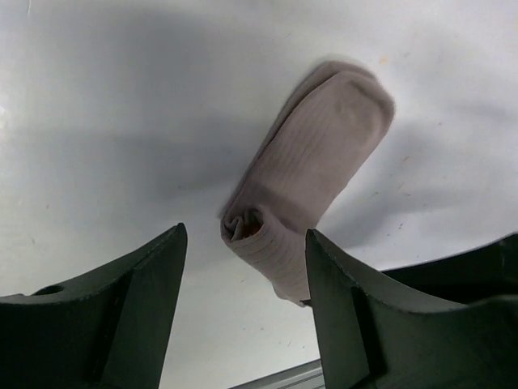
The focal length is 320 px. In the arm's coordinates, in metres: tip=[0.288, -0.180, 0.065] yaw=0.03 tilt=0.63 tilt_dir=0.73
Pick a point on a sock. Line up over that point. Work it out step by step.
Sock: at (308, 158)
Going straight down, the gripper lands at: (204, 188)
Gap right in the picture ≈ 0.074 m
Gap up in the picture ≈ 0.008 m
Picture right, in the arm's axes = (cos(yaw), sin(yaw)) = (cos(0.03), sin(0.03)) = (1.000, 0.030)
Picture up, in the arm's axes = (-sin(yaw), cos(yaw)) = (-0.030, 1.000)
Move = gap right × picture right + gap up × picture up = 0.074 × (1.000, 0.030) + 0.008 × (-0.030, 1.000) = (0.074, 0.010) m
New position = tip + move = (0.288, -0.180) + (0.074, 0.010) = (0.362, -0.170) m
Distance to move = √(0.074² + 0.010²) = 0.075 m
Lined up before the move (within 0.02 m)? 0.075 ≥ 0.02, so no
